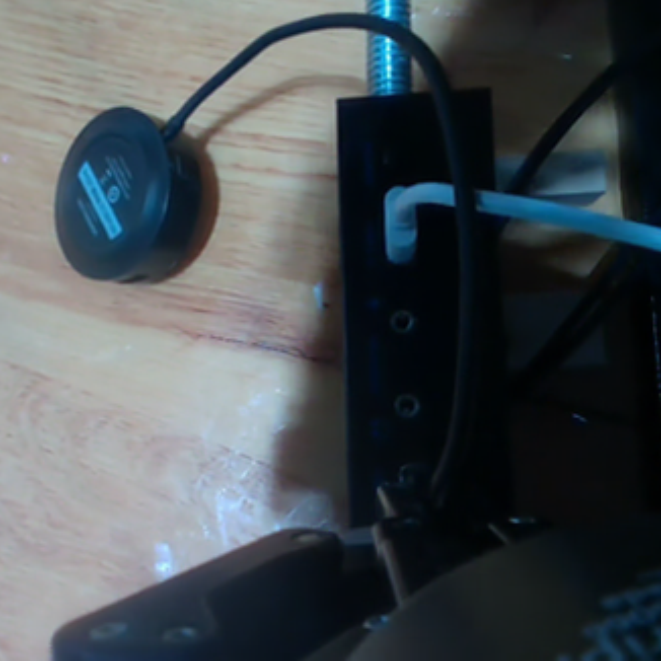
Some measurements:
### Does the black puck measure less than 0.11 m from side to side? (Y/N)
Y

